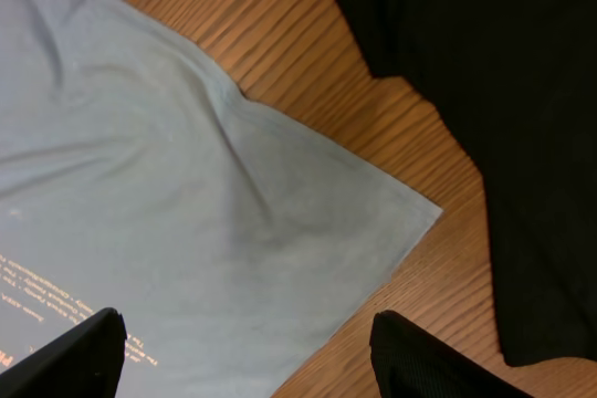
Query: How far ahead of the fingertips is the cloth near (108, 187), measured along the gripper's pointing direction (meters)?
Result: 0.195 meters.
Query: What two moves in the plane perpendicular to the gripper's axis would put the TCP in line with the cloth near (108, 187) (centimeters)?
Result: Left 11.3 centimeters / down 4.2 centimeters.
